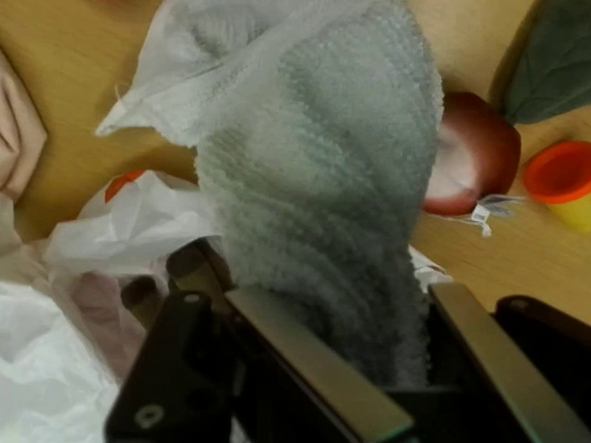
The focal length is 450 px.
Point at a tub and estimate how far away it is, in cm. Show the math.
Location: (568, 179)
Edges: (559, 142), (577, 229)
Apparent span = √((577 − 559)² + (229 − 142)²) = 89 px
True span ≈ 6.4 cm
Distance = focal length × true span / apparent span = 450 × 6.4 / 89 = 32.4 cm
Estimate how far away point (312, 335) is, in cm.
10.5
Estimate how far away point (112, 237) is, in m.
0.330
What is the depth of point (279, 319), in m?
0.110
